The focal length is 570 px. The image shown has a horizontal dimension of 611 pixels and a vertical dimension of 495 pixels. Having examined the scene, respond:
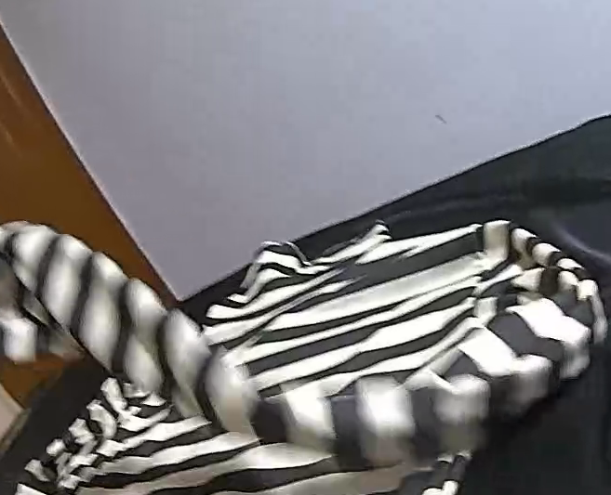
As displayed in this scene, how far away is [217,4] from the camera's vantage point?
1708 mm

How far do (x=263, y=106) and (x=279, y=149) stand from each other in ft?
0.510

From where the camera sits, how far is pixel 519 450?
236 millimetres

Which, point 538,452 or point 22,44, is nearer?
point 538,452

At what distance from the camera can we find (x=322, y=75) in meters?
1.724

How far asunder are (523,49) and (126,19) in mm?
1270

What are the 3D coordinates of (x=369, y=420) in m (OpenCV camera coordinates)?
(0.027, 0.075, 0.242)

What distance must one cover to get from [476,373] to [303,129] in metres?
1.633

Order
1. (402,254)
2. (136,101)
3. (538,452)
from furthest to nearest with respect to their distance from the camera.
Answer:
1. (136,101)
2. (402,254)
3. (538,452)

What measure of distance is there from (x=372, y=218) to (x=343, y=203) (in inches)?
49.27

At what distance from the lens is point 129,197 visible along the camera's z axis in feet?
6.906

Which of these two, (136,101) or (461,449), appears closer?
(461,449)

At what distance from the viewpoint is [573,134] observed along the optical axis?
54.7 centimetres

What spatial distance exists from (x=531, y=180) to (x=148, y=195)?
5.807ft

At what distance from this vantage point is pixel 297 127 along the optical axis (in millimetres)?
1825

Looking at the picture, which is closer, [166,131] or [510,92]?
[510,92]

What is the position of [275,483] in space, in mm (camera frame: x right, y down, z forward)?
(-21, 136, 319)

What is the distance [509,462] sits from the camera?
9.20 inches

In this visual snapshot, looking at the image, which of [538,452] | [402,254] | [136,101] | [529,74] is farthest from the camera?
[136,101]

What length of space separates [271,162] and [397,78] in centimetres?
49.6

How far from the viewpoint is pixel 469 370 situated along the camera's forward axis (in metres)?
0.253

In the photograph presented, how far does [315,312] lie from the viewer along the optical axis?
46.9 cm

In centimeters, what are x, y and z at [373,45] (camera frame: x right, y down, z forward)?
(17.2, -60.7, 163.7)
